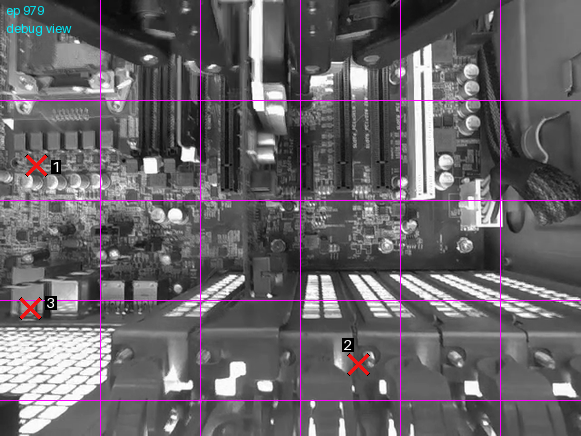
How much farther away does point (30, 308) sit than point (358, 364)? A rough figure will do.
3 inches
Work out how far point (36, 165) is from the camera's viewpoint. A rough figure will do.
8 inches
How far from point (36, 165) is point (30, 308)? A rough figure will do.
3 inches
